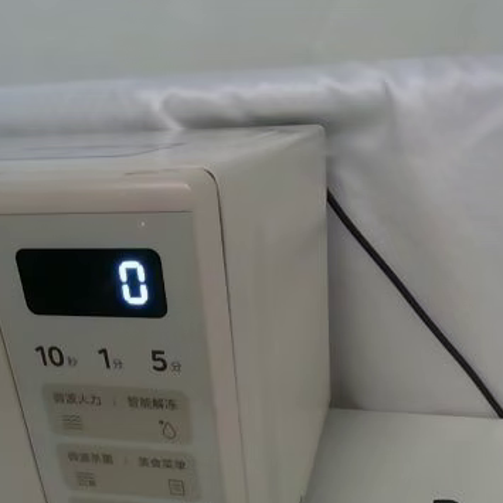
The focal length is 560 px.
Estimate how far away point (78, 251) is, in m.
0.181
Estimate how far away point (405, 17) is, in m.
0.494
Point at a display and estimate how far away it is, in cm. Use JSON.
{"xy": [94, 282], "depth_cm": 18.5}
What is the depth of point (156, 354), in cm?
19.2
